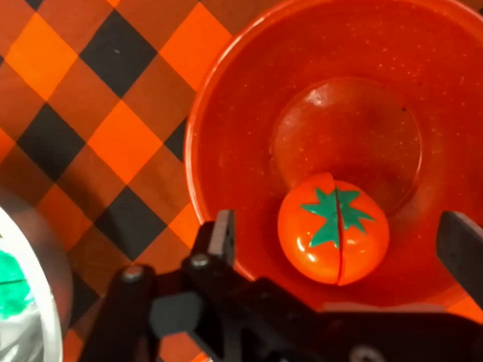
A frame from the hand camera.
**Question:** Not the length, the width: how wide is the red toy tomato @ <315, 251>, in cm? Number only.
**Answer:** 6

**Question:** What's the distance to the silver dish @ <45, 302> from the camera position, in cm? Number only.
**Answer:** 19

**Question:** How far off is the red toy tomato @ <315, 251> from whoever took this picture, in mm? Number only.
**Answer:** 187

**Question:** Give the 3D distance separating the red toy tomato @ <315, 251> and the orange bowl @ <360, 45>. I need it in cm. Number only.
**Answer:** 11

